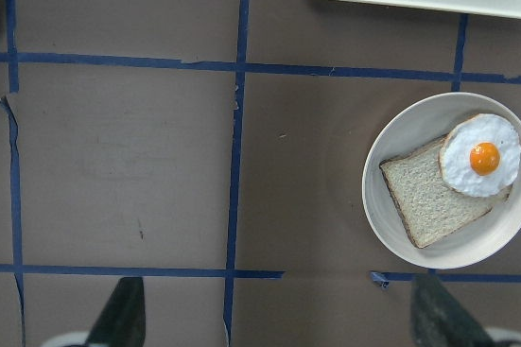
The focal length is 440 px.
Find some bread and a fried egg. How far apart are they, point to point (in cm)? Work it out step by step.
Bread: pixel (433, 211), depth ~ 48.6 cm
Fried egg: pixel (479, 154), depth ~ 45.6 cm
Difference in the image plane ~ 7.3 cm
Depth difference = 48.6 - 45.6 = 3.0 cm
Distance = sqrt(difference in the image plane**2 + depth difference**2) = sqrt(7.3**2 + 3.0**2) = 7.9 cm
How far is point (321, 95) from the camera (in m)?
0.480
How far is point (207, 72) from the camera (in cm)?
46.8
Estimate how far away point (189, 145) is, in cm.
48.4
